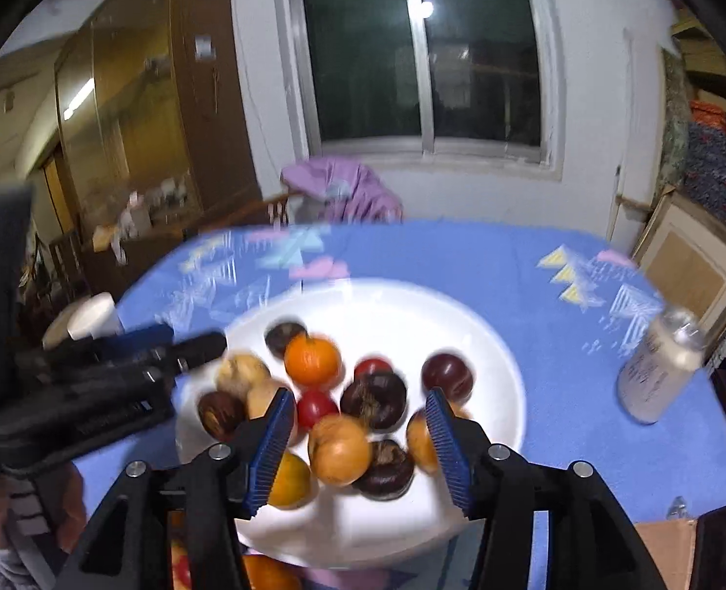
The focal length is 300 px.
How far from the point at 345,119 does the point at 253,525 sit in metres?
1.503

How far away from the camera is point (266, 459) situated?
7.9 cm

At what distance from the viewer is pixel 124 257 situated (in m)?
1.062

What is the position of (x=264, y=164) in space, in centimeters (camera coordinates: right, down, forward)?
(-47.2, -64.0, 131.4)

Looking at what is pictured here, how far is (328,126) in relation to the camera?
1307 mm

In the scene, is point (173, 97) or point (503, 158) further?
point (503, 158)

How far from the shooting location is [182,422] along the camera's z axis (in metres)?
0.179

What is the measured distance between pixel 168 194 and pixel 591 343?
5.939ft

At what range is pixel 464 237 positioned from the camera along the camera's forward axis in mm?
442

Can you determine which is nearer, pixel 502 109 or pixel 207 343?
pixel 207 343

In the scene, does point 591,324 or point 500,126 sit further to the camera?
point 500,126

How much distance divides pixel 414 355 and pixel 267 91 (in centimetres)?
138.1

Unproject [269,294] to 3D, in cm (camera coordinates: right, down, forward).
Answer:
(-12.0, -0.2, 37.7)

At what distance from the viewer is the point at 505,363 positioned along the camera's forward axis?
206 millimetres

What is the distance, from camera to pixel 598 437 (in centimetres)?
16.5

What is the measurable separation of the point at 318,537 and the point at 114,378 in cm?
14.1

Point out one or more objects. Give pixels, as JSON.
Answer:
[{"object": "speckled orange fruit", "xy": [340, 449]}, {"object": "tan wallet", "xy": [667, 561]}]

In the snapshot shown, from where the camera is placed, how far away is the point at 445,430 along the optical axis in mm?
85
